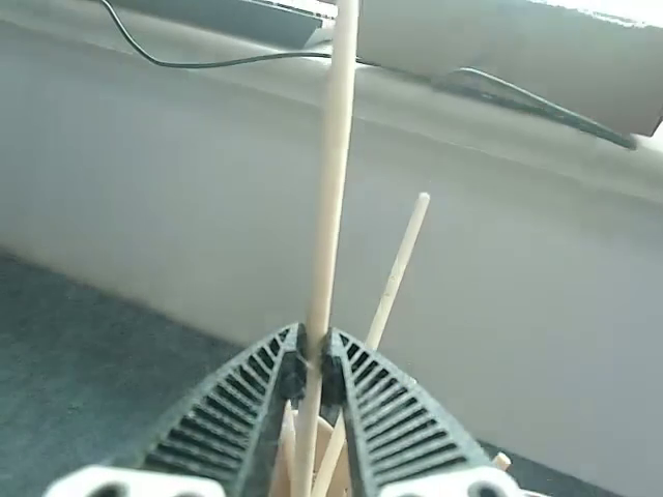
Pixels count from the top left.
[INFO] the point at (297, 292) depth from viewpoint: 41 cm
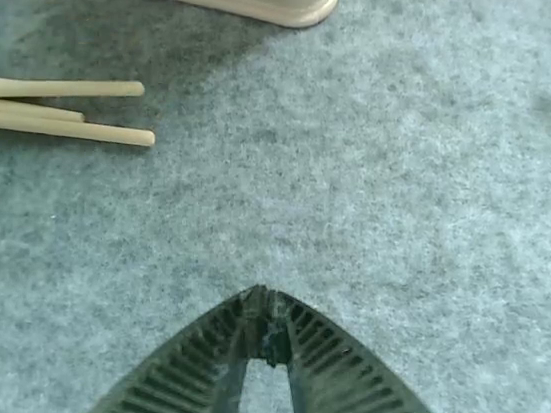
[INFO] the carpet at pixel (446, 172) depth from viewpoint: 17 cm
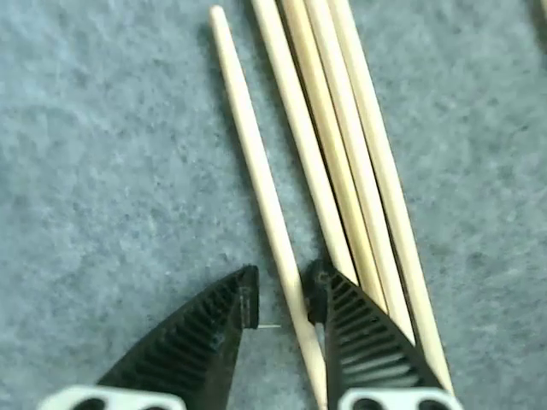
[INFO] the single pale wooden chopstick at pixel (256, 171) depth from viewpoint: 11 cm
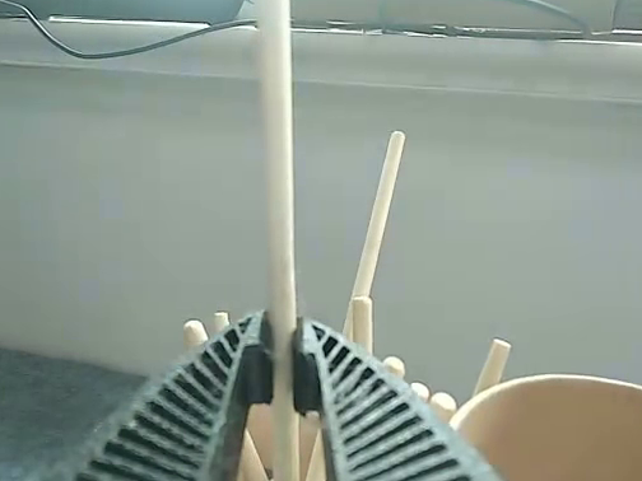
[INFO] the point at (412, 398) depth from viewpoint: 10 cm
